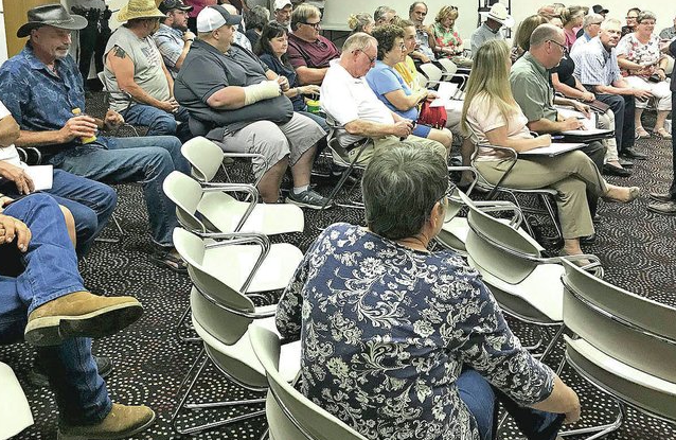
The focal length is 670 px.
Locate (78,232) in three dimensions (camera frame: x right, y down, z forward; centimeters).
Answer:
(-106, 5, 273)

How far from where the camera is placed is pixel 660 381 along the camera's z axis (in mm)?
1992

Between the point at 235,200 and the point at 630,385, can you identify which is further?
the point at 235,200

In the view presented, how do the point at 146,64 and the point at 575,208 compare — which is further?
the point at 146,64

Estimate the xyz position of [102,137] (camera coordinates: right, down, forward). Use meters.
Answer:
(-1.28, -0.45, 3.63)

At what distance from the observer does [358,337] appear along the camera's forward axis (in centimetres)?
134

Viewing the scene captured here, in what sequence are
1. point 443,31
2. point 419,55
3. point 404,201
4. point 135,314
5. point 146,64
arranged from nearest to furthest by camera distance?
point 404,201 < point 135,314 < point 146,64 < point 419,55 < point 443,31

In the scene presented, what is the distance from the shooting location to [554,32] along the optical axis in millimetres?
4092

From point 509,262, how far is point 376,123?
1.89 m

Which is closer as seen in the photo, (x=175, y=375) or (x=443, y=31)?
(x=175, y=375)

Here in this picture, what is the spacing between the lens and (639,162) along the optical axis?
627cm

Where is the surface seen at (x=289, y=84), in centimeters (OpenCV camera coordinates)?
(-38, -107, 526)

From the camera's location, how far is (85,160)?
334 centimetres

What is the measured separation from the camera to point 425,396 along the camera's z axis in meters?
1.38

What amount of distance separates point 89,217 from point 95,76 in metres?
6.87

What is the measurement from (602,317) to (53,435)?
175 centimetres

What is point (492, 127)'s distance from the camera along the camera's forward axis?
3780mm

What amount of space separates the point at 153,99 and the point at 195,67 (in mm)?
683

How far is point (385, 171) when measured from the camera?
4.90ft

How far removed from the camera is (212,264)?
2.61m

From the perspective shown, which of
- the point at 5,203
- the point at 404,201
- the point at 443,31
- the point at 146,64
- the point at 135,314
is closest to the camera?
the point at 404,201

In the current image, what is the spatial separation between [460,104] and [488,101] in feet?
5.42

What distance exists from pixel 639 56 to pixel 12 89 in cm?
657
